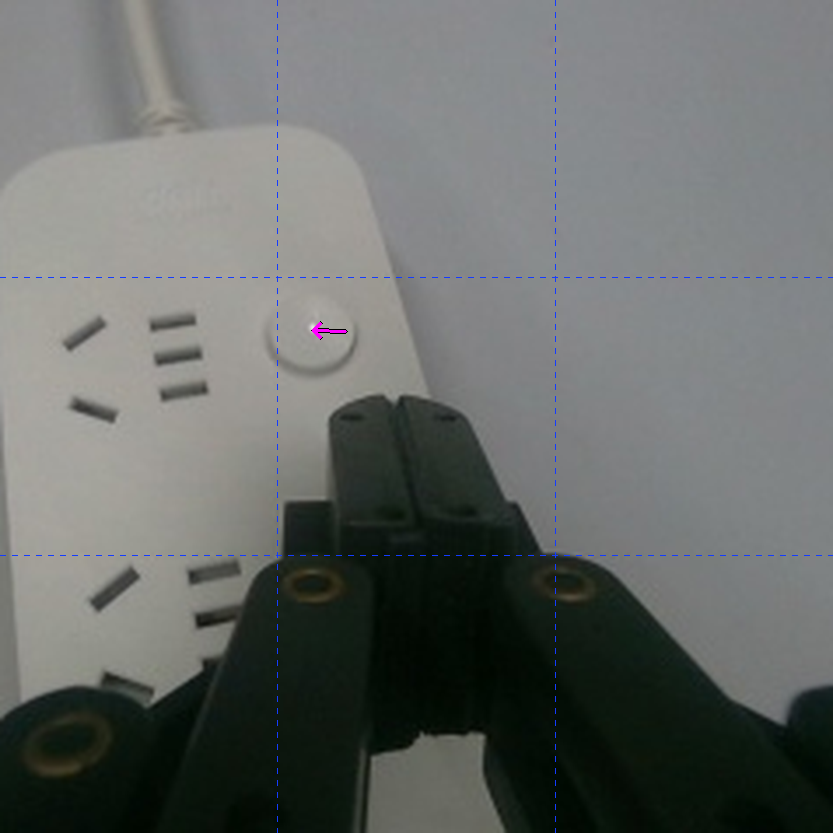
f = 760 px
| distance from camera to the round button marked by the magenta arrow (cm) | 12 |
